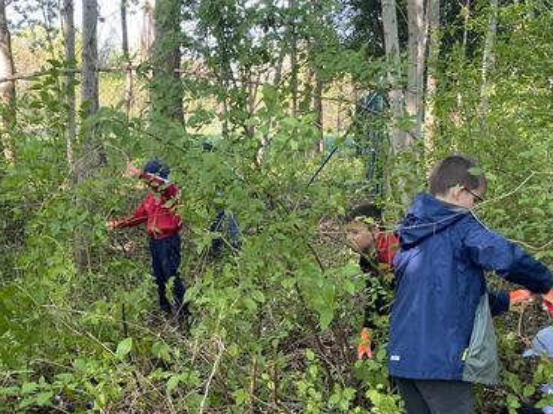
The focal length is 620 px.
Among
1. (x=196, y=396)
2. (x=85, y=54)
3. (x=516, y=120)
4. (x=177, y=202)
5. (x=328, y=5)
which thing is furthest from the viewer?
(x=85, y=54)

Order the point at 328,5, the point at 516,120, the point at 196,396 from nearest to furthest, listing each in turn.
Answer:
the point at 196,396 < the point at 328,5 < the point at 516,120

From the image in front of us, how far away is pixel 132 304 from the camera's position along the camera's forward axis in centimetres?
336

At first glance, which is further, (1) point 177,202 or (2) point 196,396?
(1) point 177,202

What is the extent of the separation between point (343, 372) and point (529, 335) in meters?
1.24

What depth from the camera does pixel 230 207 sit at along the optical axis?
260cm

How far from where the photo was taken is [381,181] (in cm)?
371

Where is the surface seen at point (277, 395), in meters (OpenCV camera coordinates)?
(0.00, 0.80, 2.60)

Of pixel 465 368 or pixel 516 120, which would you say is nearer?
pixel 465 368

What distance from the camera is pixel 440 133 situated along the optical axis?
505cm

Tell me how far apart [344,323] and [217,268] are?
2.66ft

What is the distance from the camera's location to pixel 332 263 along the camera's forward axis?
118 inches

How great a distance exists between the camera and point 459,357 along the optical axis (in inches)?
102

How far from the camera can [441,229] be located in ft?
8.85

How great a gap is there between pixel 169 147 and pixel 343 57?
1105 millimetres

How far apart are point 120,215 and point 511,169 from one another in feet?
10.2

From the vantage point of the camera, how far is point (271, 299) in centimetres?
269

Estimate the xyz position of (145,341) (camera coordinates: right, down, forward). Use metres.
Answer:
(-0.60, 0.62, 2.79)

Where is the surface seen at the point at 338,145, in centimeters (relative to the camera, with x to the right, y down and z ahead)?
(28, -27, 284)

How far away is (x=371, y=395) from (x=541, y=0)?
313 cm

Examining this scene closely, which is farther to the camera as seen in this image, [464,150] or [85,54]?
[85,54]

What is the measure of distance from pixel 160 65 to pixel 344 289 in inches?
86.6

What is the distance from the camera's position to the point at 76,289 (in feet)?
13.5
